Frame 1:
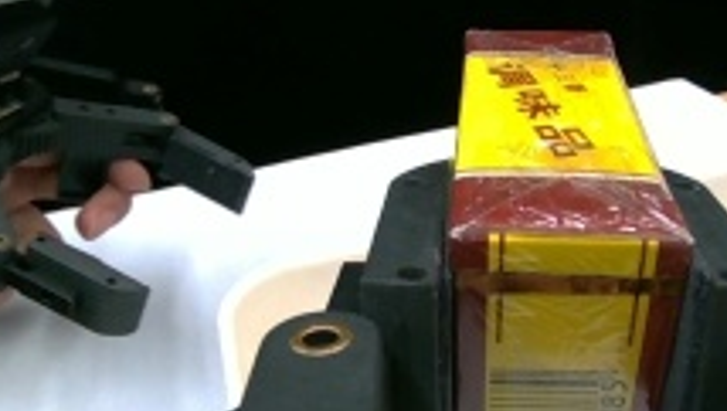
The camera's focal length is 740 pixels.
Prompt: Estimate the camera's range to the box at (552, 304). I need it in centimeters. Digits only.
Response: 8.0

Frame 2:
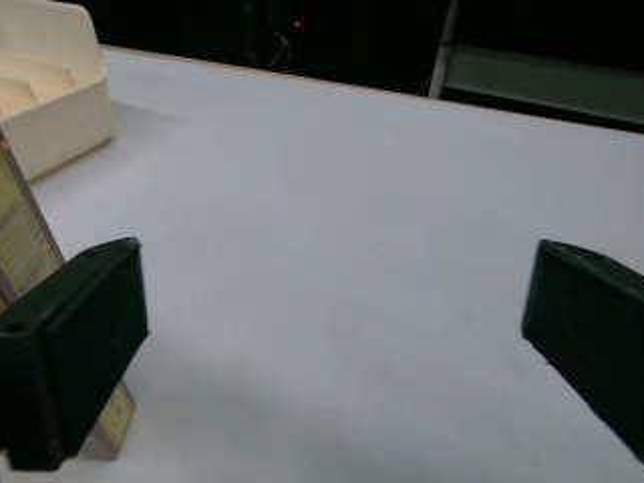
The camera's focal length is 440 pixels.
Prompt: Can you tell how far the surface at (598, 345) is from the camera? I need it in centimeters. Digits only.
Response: 8.0

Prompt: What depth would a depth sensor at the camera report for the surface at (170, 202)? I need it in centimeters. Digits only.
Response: 28.0

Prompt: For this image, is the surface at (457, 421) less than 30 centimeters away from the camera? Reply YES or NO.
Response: YES.

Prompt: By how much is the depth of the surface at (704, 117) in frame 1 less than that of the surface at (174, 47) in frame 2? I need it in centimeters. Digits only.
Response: 90.5

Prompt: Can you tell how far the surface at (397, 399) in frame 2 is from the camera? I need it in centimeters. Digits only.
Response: 18.4

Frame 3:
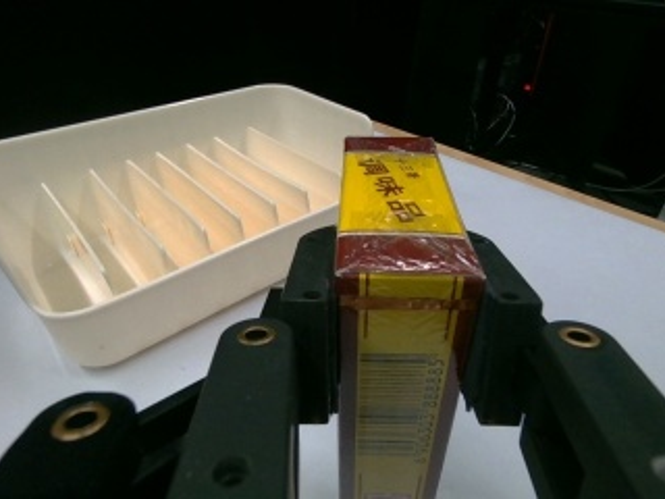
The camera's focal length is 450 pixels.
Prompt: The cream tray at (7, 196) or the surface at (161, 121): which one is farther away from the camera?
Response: surface at (161, 121)

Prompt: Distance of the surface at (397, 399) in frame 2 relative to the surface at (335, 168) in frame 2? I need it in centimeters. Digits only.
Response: 18.3

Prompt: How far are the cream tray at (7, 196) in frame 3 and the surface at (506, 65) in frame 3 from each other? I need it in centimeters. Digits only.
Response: 185.8

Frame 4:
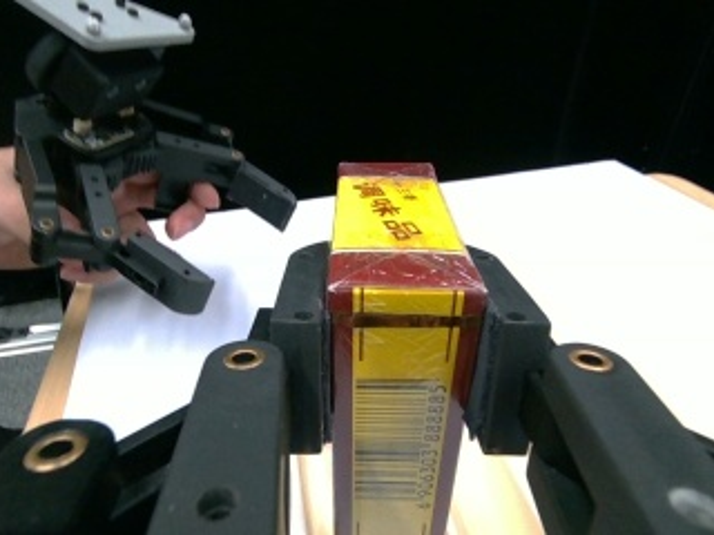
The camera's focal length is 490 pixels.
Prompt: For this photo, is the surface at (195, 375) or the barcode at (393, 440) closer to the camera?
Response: barcode at (393, 440)

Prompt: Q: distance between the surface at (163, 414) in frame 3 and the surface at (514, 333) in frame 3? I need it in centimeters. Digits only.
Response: 5.8

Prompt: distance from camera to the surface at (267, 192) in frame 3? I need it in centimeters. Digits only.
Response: 32.2

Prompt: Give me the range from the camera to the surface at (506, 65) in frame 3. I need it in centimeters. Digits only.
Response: 176.1

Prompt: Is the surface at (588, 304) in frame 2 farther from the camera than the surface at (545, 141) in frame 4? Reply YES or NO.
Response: NO.

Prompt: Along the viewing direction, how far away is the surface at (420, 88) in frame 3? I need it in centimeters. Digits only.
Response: 143.1

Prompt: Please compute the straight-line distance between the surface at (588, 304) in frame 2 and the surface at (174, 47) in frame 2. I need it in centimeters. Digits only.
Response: 156.0

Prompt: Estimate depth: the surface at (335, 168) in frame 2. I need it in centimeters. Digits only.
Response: 32.1

